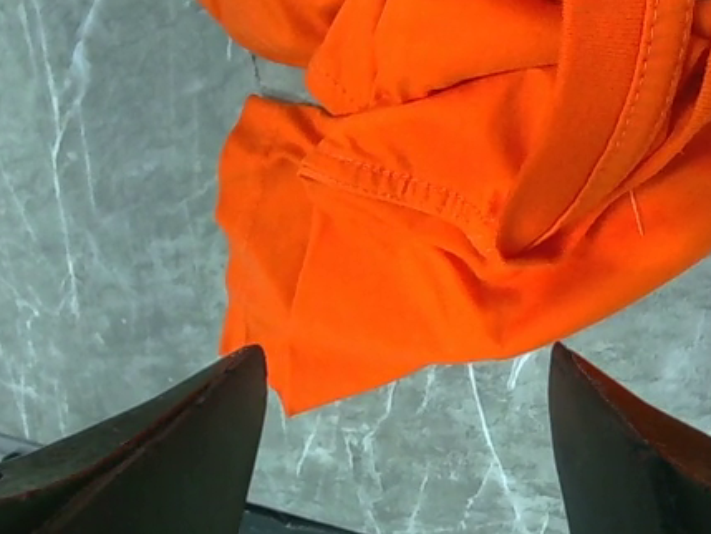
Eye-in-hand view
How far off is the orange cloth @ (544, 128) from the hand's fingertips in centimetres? 6.8
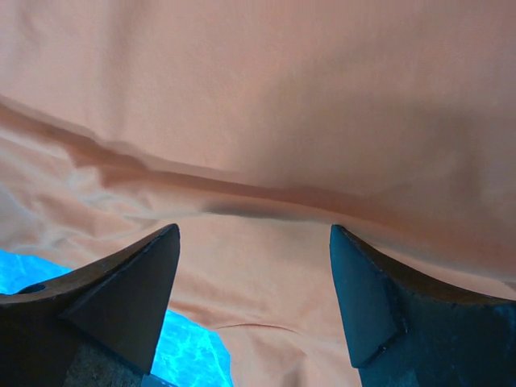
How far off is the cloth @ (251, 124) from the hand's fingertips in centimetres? 5.0
